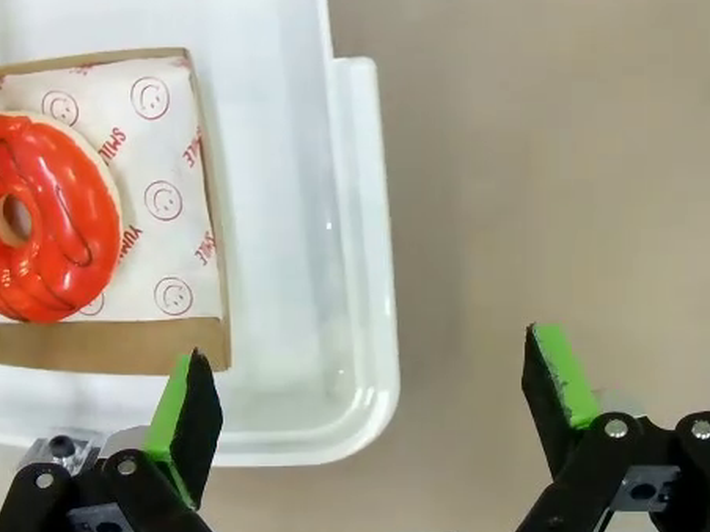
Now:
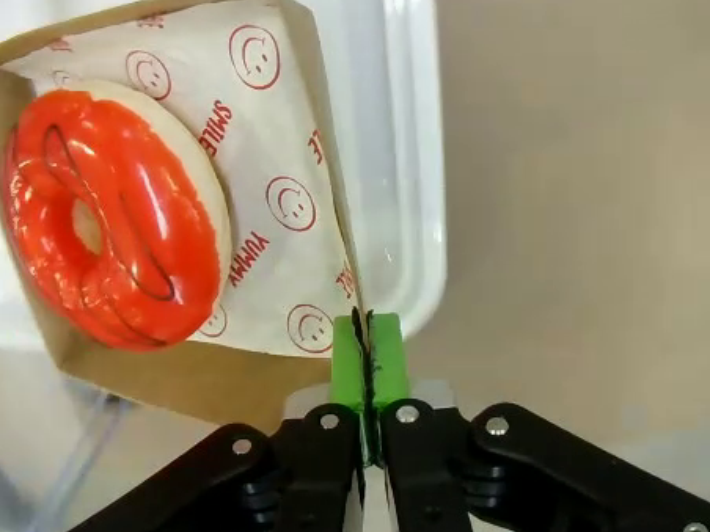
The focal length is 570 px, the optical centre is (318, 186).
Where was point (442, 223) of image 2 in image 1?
[395, 335]
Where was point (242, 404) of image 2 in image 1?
hidden
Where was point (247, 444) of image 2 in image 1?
on the gripper
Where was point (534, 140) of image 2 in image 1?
[491, 246]
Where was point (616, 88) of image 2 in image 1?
[575, 191]
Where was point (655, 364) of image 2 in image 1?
hidden
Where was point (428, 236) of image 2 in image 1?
[381, 347]
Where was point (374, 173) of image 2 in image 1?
[327, 284]
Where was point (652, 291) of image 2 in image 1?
[615, 385]
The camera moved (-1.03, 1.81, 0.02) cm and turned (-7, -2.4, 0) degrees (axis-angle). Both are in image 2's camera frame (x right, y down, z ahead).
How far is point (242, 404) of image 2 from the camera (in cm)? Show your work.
Same point in image 1: hidden, so can't triangulate
Estimated depth ≈ 18.5 cm
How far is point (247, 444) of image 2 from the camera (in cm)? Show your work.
Same point in image 1: it moves with the camera, so can't triangulate
Estimated depth ≈ 9.7 cm
